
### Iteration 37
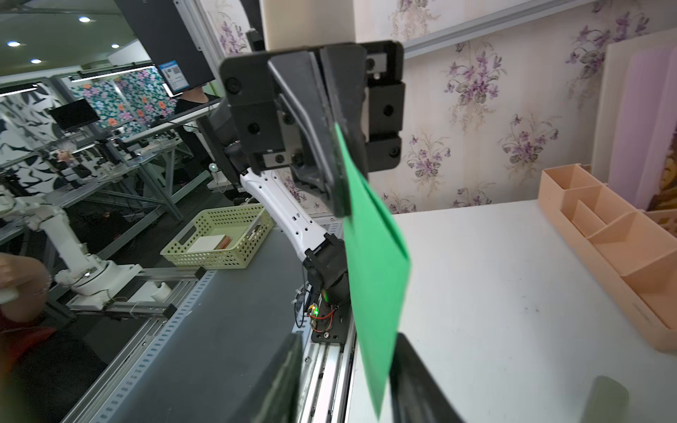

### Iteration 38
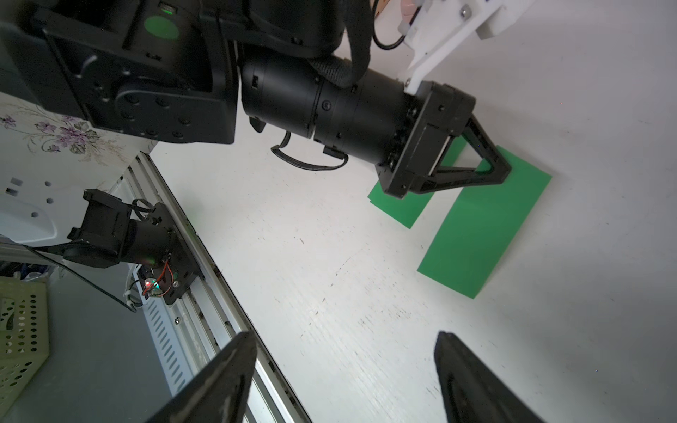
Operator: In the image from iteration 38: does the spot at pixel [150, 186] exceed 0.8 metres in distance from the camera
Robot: no
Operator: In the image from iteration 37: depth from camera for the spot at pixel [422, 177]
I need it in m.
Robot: about 0.686 metres
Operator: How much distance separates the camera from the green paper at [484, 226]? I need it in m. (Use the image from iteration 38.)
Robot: about 0.213 metres
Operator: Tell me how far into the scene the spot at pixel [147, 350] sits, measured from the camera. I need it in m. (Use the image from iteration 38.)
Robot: about 0.361 metres
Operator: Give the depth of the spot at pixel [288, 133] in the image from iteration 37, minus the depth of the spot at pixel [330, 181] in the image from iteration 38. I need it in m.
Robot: -0.197 metres
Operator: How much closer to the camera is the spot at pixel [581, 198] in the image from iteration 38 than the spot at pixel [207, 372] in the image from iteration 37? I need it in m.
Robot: 0.261 metres
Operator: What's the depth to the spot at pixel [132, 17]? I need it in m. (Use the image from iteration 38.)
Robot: about 0.115 metres
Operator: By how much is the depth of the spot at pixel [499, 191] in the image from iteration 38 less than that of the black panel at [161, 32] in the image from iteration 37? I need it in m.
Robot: 0.423 metres
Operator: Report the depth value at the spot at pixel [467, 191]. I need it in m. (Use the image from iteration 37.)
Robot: about 0.681 metres
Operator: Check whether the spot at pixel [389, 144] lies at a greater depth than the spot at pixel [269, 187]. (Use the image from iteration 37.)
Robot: no
